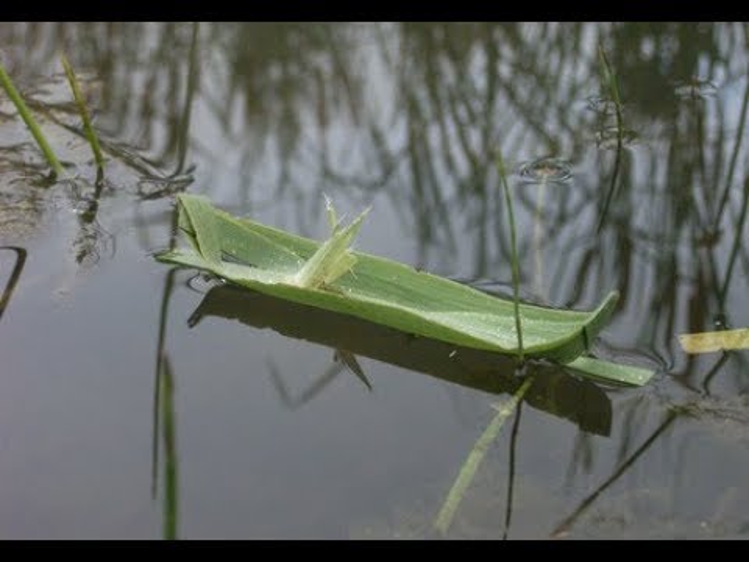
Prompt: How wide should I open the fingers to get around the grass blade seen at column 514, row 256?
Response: About 0.1 in.

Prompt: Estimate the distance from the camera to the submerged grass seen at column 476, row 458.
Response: It's roughly 21.3 in from the lens.

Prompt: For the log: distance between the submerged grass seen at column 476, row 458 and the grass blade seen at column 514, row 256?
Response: That's roughly 2.9 in.

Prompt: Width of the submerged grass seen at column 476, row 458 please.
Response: 0.2 in

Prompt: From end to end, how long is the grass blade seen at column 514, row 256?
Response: close to 3.0 in

